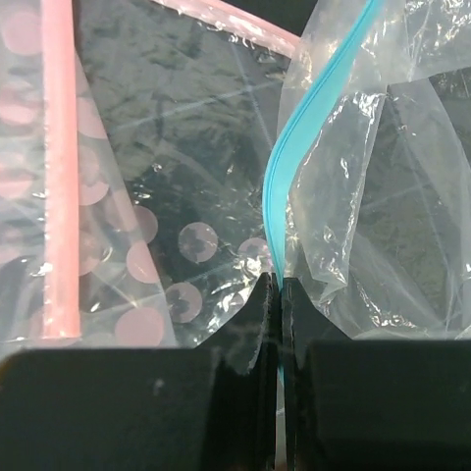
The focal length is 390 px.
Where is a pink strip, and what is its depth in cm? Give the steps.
Position in the image: (62, 318)
Edge pixels: (46, 169), (77, 169)
Apparent size = 77 - 46 = 31 px
Real size ≈ 1.6 cm
Depth = focal length · real size / apparent size = 390 · 1.6 / 31 = 20.1 cm
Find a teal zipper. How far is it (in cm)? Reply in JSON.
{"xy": [303, 127], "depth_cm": 12.7}
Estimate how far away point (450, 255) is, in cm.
31.5
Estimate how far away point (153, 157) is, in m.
0.25
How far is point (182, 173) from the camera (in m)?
0.25
